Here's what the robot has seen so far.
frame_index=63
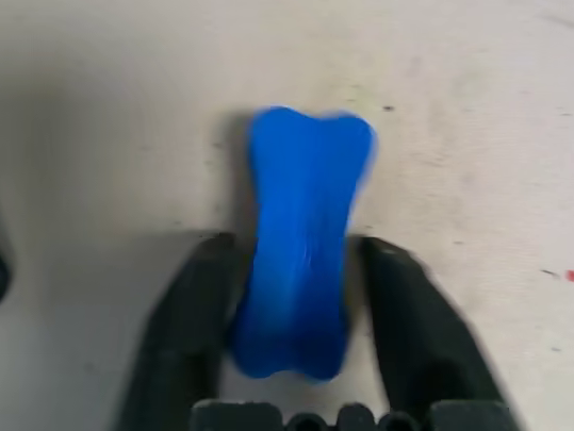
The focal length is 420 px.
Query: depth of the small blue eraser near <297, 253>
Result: 10.5 cm
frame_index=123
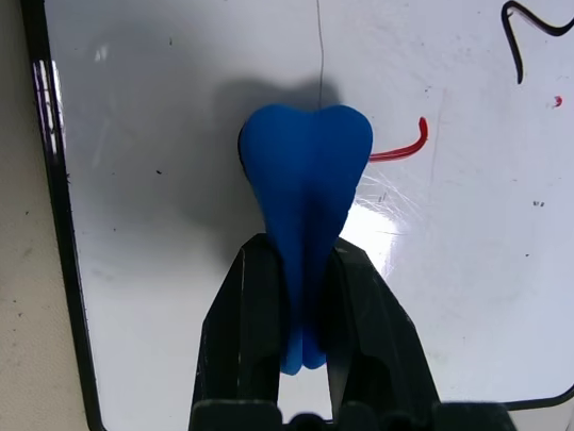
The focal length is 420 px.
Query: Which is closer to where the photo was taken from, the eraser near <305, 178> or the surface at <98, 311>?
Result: the eraser near <305, 178>
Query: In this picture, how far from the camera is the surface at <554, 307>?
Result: 18.7 cm
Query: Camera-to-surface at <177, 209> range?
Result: 13.3 cm
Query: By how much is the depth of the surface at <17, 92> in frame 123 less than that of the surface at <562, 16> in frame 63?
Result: 3.0 cm
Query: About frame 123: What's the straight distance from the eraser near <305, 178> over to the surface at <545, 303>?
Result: 13.9 cm
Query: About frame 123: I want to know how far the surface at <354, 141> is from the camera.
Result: 11.0 cm
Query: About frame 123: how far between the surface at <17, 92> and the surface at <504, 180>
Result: 15.8 cm
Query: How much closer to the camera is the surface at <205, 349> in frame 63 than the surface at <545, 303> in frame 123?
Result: 10.8 cm
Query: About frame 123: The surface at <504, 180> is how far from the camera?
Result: 15.3 cm
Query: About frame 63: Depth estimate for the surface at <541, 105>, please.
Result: 13.7 cm
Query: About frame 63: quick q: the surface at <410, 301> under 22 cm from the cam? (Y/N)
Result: Y
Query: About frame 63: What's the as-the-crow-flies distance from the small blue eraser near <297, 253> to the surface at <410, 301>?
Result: 2.9 cm
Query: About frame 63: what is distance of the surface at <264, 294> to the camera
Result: 10.4 cm
